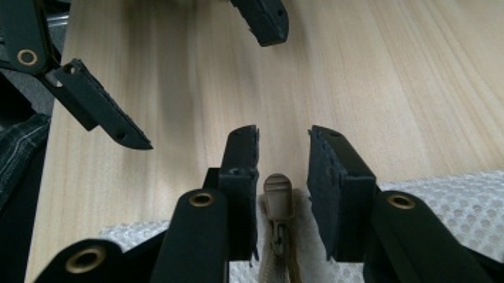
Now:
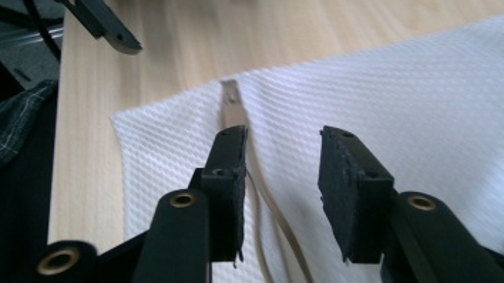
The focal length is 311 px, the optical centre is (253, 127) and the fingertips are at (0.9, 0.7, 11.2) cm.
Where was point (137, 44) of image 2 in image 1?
[145, 143]
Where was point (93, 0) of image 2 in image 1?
[83, 85]
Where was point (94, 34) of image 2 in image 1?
[86, 126]
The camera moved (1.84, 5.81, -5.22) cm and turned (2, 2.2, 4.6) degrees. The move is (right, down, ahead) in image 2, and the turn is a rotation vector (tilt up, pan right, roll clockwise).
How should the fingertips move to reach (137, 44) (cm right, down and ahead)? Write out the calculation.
In image 1: (145, 143)
Lens distortion: small
With the camera's turn undone = (145, 143) rotated by (-2, -2.2, -4.6) degrees = (133, 163)
Parallax in y = 163 - 44 = 119 px
Pixels from centre = 163 - 127 = 36 px
Depth = (focal length * move down - pixels from centre * move ahead) / parallax = (311 * 5.81 - 36 * (-5.22)) / 119 = (1806.91 - (-187.92)) / 119 = 1994.83 / 119 = 16.8 cm
Right of the camera = (x - centre x) * depth / focal length = (137 - 253) * 16.8 / 311 = -6.3 cm
Down from the camera = (y - centre y) * depth / focal length = (44 - 127) * 16.8 / 311 = -4.5 cm
Offset = (right, down, depth) - fingertips = (-6.3, -4.5, 16.8) - (0.9, 0.7, 11.2) = (-7.2, -5.2, 5.6) cm
Would the fingertips close on that exact spot? no
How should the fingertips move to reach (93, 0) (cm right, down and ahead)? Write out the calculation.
In image 1: (83, 85)
Lens distortion: small
With the camera's turn undone = (83, 85) rotated by (-2, -2.2, -4.6) degrees = (65, 110)
Parallax in y = 110 - 0 = 110 px
Pixels from centre = 110 - 127 = -17 px
Depth = (focal length * move down - pixels from centre * move ahead) / parallax = (311 * 5.81 - (-17) * (-5.22)) / 110 = (1806.91 - 88.74) / 110 = 1718.17 / 110 = 15.6 cm
Right of the camera = (x - centre x) * depth / focal length = (93 - 253) * 15.6 / 311 = -8.0 cm
Down from the camera = (y - centre y) * depth / focal length = (0 - 127) * 15.6 / 311 = -6.4 cm
Offset = (right, down, depth) - fingertips = (-8.0, -6.4, 15.6) - (0.9, 0.7, 11.2) = (-8.9, -7.1, 4.4) cm
Would the fingertips close on that exact spot? no
